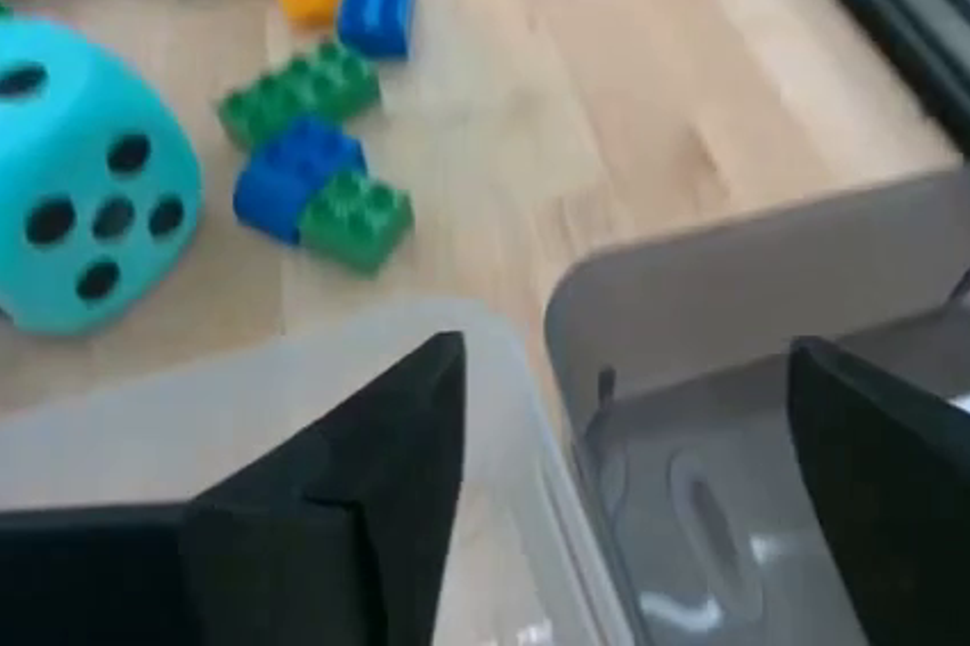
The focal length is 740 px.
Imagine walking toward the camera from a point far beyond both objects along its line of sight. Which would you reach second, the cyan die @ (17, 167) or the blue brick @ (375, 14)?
the cyan die
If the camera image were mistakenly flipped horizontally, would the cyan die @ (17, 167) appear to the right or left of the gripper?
right
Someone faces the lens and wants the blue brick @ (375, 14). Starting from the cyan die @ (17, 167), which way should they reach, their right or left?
left
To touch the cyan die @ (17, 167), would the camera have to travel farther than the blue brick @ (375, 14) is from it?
no
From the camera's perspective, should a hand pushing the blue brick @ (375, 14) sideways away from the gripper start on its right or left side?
right
